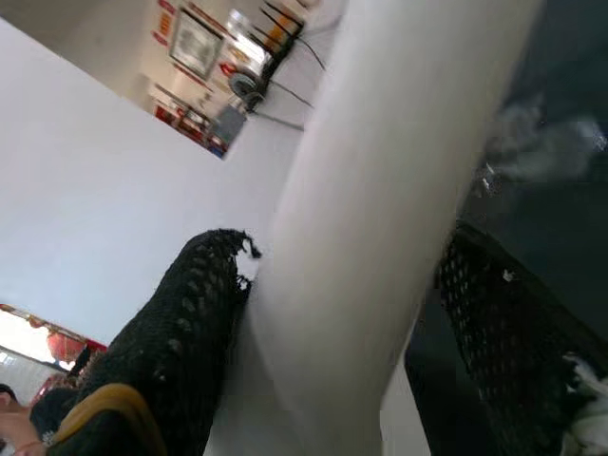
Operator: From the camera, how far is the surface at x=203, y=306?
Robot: 6.5 centimetres
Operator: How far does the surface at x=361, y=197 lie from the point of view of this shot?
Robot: 6.2 centimetres
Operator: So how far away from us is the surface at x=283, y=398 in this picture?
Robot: 6.3 centimetres
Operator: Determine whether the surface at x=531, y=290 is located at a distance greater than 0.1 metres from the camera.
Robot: no
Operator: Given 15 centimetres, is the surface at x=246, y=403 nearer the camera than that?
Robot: yes
